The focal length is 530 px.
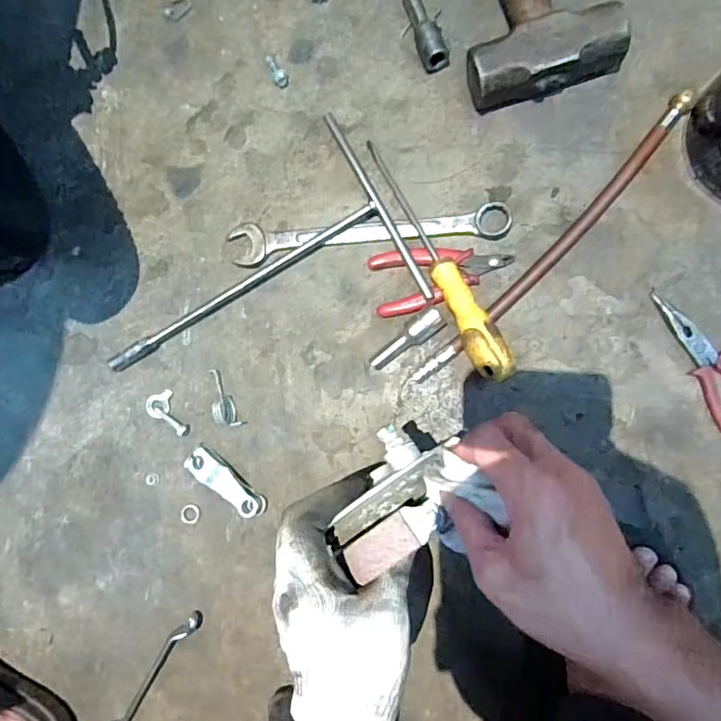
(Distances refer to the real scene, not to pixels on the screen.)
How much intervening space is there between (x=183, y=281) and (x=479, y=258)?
0.947 ft

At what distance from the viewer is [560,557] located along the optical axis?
0.256 meters

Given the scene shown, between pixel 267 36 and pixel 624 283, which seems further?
pixel 267 36

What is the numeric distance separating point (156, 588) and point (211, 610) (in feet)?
0.196

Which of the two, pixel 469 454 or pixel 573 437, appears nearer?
pixel 469 454

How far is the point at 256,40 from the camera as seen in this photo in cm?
52.1

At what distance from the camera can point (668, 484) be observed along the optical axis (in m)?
0.444

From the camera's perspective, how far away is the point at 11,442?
551 mm

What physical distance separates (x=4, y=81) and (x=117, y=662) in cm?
61.9

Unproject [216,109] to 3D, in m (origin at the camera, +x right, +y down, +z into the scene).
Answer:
(-0.143, -0.250, 0.524)

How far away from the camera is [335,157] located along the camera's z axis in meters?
0.501

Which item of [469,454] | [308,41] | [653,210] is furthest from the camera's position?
[308,41]

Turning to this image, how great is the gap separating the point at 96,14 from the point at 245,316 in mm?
366

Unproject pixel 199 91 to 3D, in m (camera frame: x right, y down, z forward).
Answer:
(-0.162, -0.270, 0.529)

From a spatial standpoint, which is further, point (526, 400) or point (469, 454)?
point (526, 400)

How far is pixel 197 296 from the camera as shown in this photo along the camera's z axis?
0.522 metres

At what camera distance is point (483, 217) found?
46.9 cm

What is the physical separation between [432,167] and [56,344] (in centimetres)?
41.8

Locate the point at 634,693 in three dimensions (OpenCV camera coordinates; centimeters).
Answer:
(12.4, 15.1, 23.9)

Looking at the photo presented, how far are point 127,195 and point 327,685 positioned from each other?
48.2cm

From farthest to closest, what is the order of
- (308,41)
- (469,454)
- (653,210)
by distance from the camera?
(308,41) > (653,210) > (469,454)

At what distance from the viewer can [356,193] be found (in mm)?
498

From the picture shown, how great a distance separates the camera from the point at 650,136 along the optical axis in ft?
1.488
